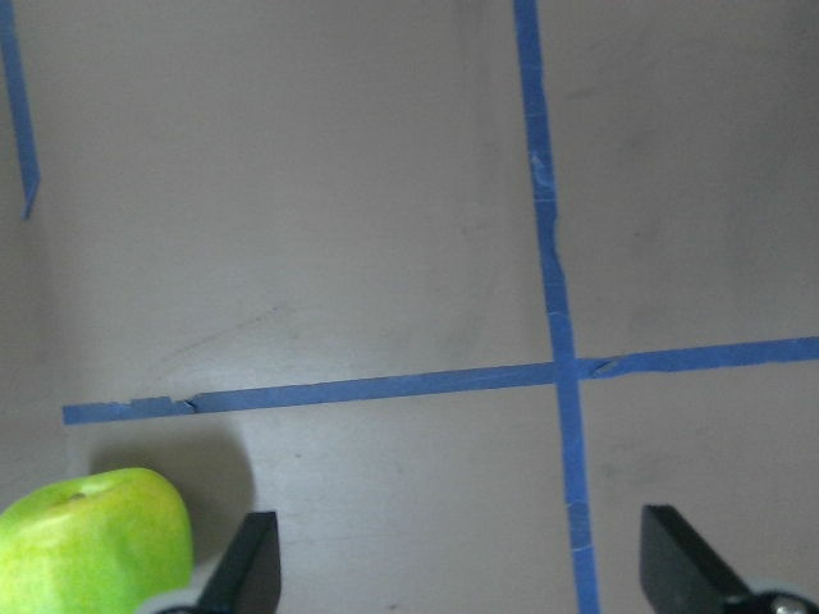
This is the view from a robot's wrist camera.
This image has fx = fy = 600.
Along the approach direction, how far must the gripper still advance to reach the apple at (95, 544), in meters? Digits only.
0.070

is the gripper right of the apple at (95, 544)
yes

